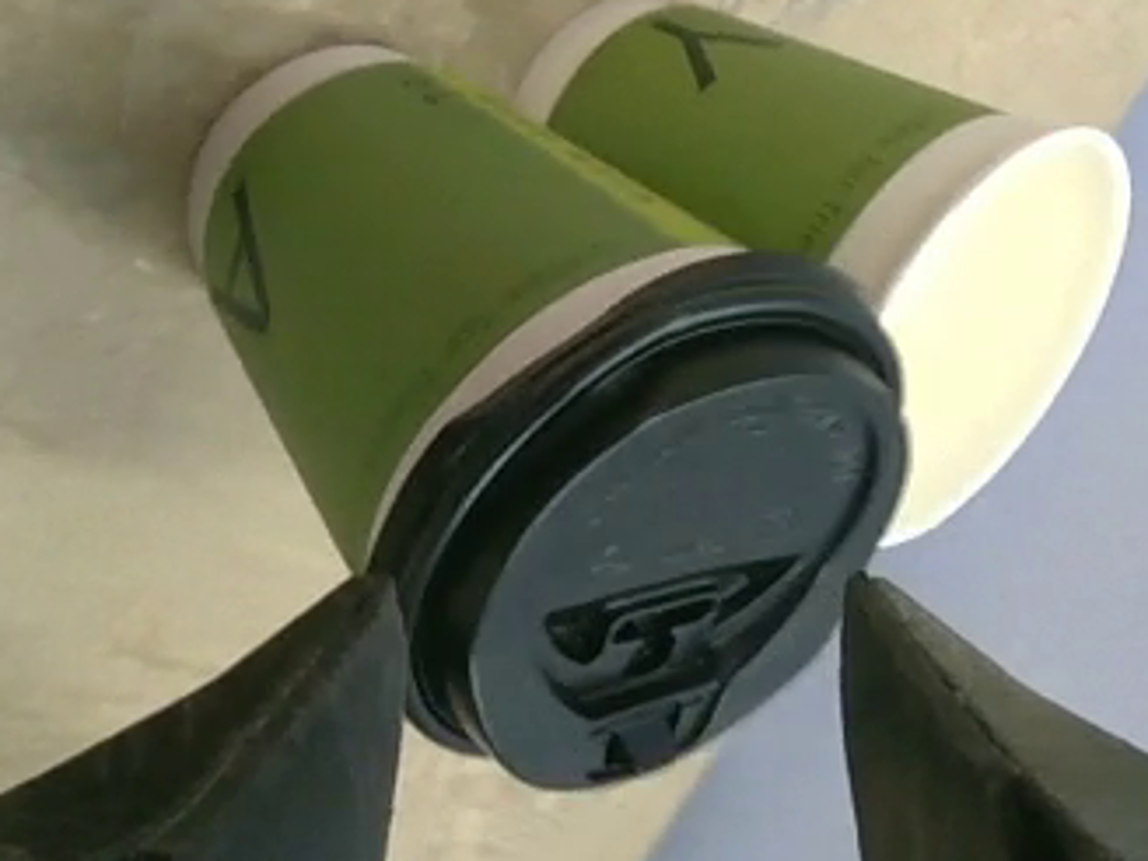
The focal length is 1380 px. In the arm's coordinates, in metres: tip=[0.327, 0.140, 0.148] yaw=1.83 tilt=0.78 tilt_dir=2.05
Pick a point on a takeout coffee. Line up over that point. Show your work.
Takeout coffee: at (425, 306)
Going straight down, the gripper lands at: (467, 484)
Gap right in the picture ~ 0.018 m, after correcting for the viewing angle (in raw pixels, the point is left of the landing spot)
Gap up in the picture ~ 0.000 m
Picture right, in the arm's axes = (cos(yaw), sin(yaw)) = (cos(1.83), sin(1.83)) = (-0.256, 0.967)
Picture up, in the arm's axes = (-sin(yaw), cos(yaw)) = (-0.967, -0.256)
Move = gap right * picture right + gap up * picture up = 0.018 * (-0.256, 0.967) + 0.000 * (-0.967, -0.256) = (-0.005, 0.017) m
Target = tip + move = (0.327, 0.140) + (-0.005, 0.017) = (0.322, 0.157) m
Distance to move = sqrt((-0.005)**2 + 0.017**2) = 0.018 m
Already lined up (within 0.02 m)? 0.018 < 0.02, so yes
